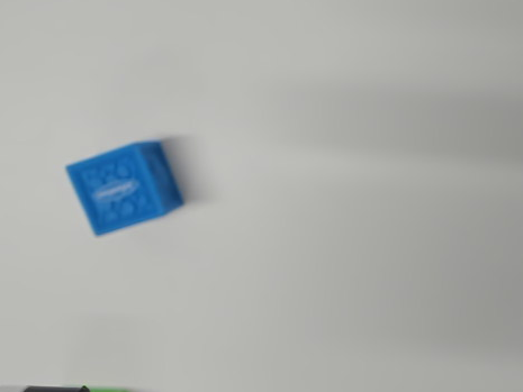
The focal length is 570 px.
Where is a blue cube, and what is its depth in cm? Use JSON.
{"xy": [126, 187], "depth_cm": 40.3}
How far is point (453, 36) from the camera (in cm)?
42.4
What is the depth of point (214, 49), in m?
0.430
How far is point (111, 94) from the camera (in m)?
0.438
